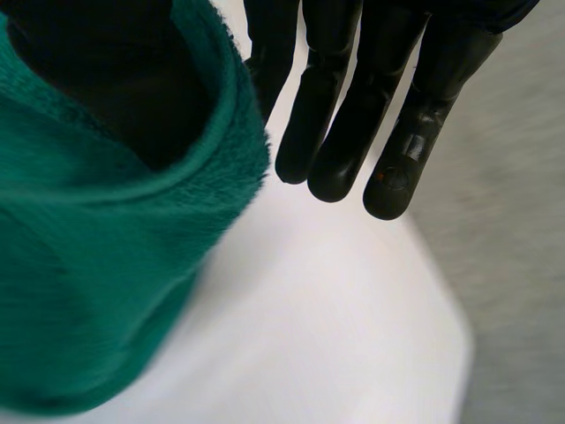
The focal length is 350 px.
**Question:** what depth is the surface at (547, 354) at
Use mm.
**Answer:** 583

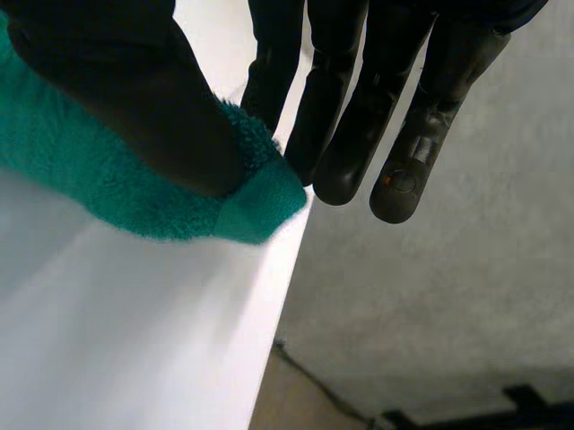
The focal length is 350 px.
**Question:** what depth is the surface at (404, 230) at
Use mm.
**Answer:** 789

